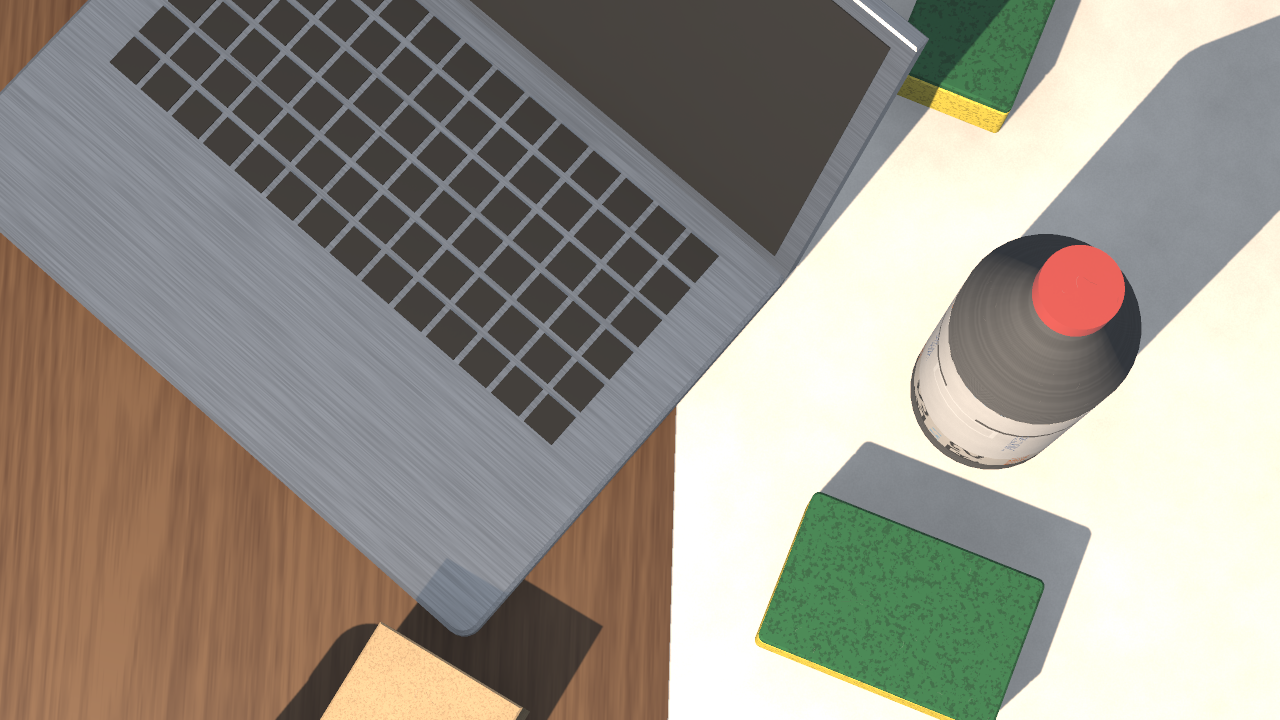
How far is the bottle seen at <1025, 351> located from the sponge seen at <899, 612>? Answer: 165 mm
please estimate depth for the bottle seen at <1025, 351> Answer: 818 mm
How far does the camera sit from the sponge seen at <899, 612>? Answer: 939 mm
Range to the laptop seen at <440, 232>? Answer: 996 mm
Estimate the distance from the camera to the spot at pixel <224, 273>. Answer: 994 mm
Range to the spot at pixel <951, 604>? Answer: 939 mm
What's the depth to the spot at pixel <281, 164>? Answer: 1001 mm
